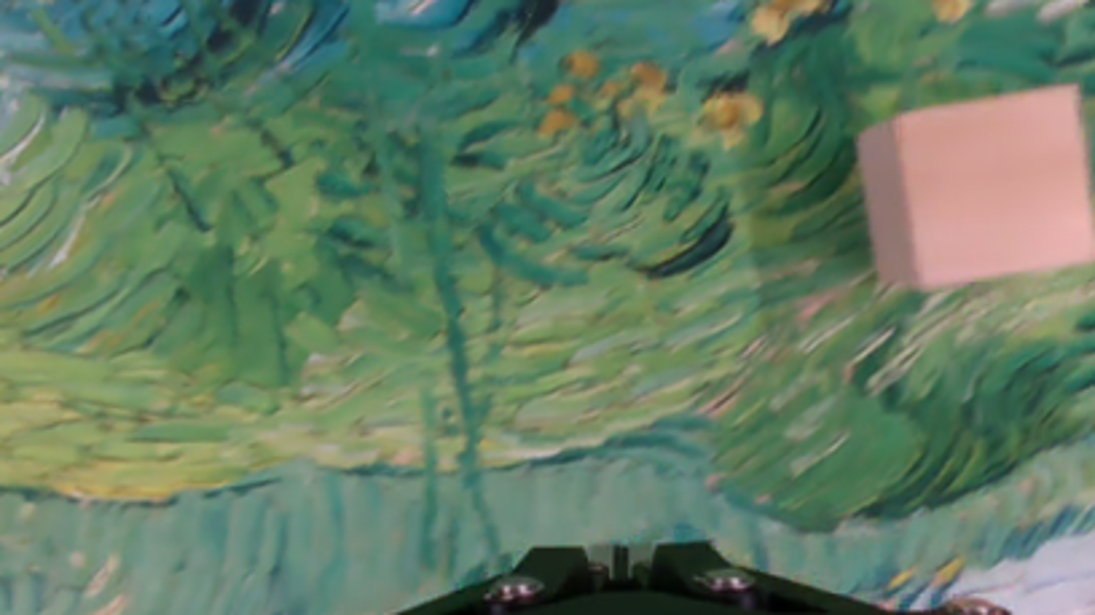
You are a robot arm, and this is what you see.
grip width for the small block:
7.6 cm.
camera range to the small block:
40.4 cm.
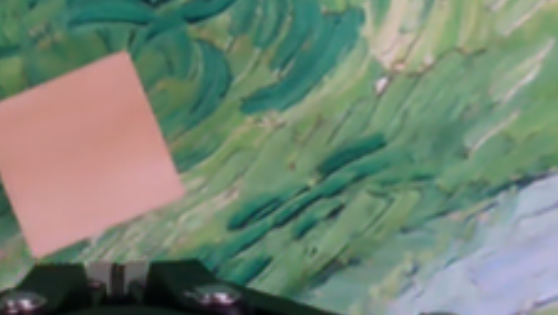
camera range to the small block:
41.2 cm.
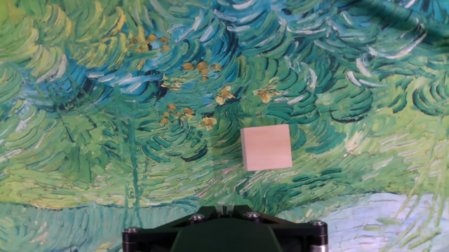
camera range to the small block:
42.3 cm.
